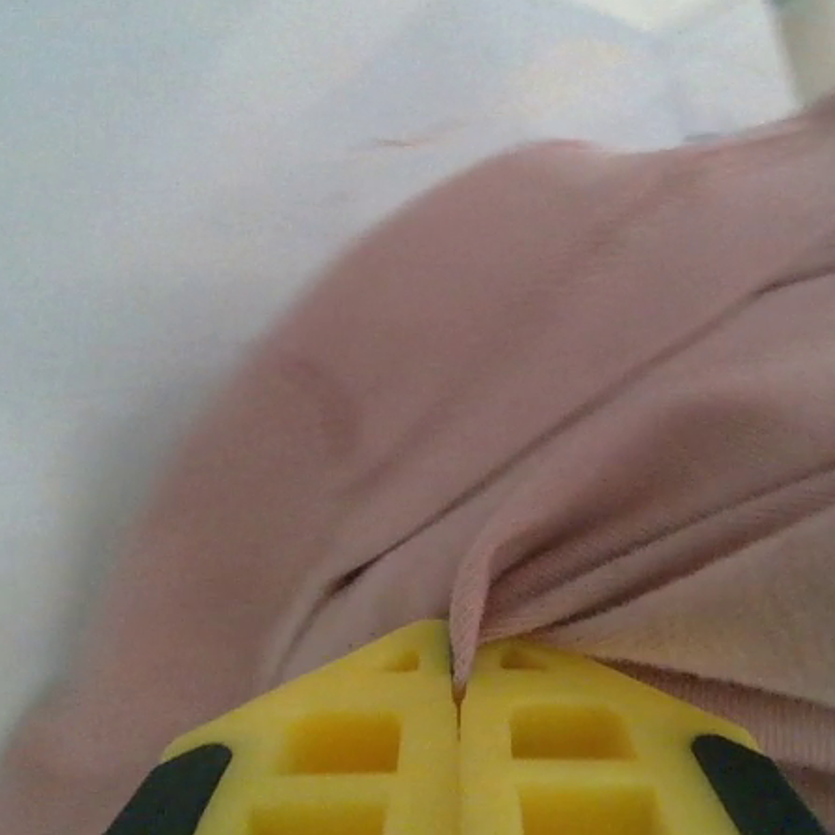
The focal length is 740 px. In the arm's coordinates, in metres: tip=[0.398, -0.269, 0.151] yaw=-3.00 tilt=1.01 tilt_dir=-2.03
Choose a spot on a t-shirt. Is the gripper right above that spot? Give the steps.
T-shirt: pixel (693, 446)
Going straight down, the gripper lands at: (128, 652)
Gap right in the image: about 0.017 m
Gap up in the image: about 0.025 m
Image right, in the arm's axes = (cos(yaw), sin(yaw)) = (cos(-3.00), sin(-3.00)) = (-0.990, -0.141)
Image up, in the arm's axes = (-sin(yaw), cos(yaw)) = (0.141, -0.990)
Move = gap right * image right + gap up * image up = 0.017 * (-0.990, -0.141) + 0.025 * (0.141, -0.990) = (-0.013, -0.027) m
New position = tip + move = (0.398, -0.269) + (-0.013, -0.027) = (0.385, -0.296) m
Length of the move = sqrt((-0.013)^2 + (-0.027)^2) = 0.030 m
Lined up (within 0.02 m)? 0.030 >= 0.02, so no
